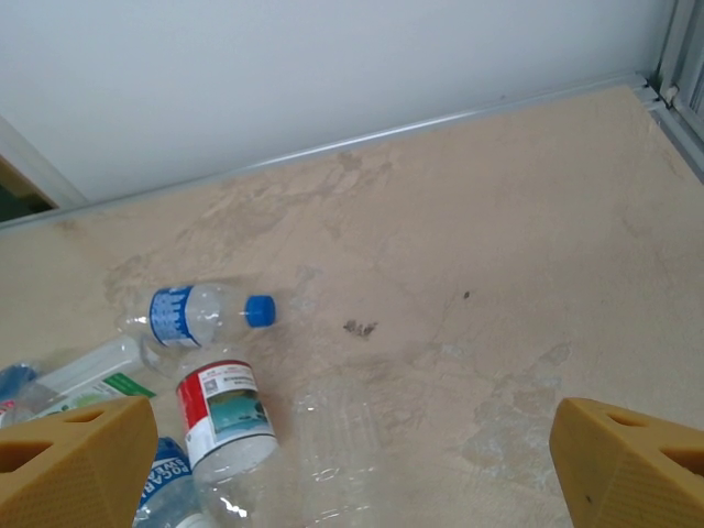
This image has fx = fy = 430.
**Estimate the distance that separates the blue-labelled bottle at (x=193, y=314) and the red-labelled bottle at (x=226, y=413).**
122 mm

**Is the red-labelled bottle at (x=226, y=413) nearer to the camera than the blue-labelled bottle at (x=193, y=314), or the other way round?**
the red-labelled bottle

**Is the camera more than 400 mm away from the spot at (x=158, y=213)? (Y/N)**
Y

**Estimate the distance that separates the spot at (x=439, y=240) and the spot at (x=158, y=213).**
402 mm

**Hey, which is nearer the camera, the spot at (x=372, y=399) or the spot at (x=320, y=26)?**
the spot at (x=372, y=399)

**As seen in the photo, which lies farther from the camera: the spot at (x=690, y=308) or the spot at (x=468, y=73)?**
the spot at (x=468, y=73)

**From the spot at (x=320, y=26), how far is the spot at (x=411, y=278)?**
350 mm

